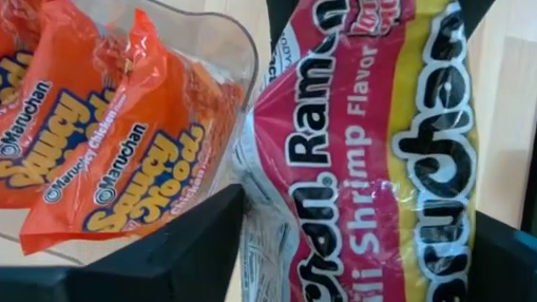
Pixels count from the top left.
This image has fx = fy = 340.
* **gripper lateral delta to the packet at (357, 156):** right 0.004m
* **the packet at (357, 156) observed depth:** 0.073m
